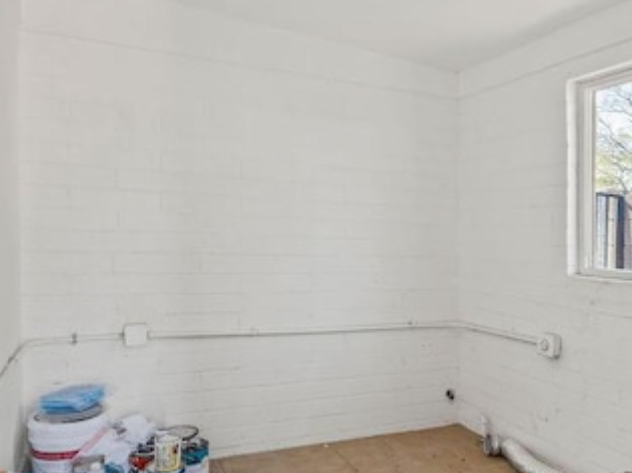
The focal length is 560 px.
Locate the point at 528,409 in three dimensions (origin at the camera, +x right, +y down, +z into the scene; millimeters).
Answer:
(1316, 1071, 3285)

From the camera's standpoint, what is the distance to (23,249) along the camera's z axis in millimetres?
3086

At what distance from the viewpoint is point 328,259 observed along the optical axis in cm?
370

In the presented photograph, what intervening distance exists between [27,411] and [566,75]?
3448 mm

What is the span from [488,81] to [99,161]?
8.18 ft

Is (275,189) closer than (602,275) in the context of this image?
No

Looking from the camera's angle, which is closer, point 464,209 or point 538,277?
point 538,277

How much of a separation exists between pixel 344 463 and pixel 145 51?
263cm

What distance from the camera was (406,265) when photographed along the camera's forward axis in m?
3.92

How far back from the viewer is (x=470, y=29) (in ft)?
10.9

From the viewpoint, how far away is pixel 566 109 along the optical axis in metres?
3.14

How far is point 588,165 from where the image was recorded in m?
3.10

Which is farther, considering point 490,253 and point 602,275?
point 490,253

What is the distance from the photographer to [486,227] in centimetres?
377

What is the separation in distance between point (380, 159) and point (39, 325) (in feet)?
7.45

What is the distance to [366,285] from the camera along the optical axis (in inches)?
150

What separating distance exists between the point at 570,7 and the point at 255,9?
171cm

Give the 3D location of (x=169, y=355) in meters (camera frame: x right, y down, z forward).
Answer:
(-0.83, 0.70, 3.33)

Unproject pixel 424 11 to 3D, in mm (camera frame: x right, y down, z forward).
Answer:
(612, -1233, 3134)

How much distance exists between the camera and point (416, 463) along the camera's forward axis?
327 centimetres

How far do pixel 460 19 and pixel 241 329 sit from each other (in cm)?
222
